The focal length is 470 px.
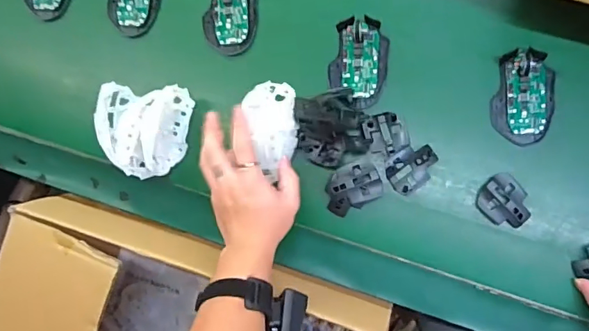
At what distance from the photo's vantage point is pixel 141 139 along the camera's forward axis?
607 millimetres

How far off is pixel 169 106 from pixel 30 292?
10.93 inches

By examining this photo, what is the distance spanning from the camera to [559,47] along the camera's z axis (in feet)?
1.804

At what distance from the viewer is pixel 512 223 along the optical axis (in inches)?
21.29

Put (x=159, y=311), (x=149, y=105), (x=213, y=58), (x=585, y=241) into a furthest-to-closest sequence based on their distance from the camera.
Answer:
(x=159, y=311) > (x=213, y=58) > (x=149, y=105) > (x=585, y=241)

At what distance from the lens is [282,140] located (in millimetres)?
582

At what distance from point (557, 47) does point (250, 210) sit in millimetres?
420

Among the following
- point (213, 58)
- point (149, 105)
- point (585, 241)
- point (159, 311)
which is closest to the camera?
point (585, 241)

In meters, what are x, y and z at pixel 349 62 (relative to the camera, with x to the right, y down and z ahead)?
(0.074, -0.132, 0.608)

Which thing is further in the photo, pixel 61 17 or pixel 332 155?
pixel 61 17

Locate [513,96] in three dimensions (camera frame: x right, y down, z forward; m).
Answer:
(0.272, -0.085, 0.553)

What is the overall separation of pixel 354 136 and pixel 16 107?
492 millimetres

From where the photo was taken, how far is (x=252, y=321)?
0.451 meters

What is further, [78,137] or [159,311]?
[159,311]

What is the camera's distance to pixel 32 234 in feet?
2.028

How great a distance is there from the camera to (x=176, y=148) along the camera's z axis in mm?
650

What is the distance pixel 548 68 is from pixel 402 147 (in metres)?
0.205

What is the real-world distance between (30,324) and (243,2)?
1.568 ft

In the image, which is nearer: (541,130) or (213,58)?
(541,130)

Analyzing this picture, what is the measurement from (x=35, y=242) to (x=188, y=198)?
0.183m

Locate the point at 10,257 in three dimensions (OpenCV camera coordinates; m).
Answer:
(-0.345, 0.116, 0.627)

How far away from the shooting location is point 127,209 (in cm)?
66.2

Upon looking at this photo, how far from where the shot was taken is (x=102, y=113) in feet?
2.066
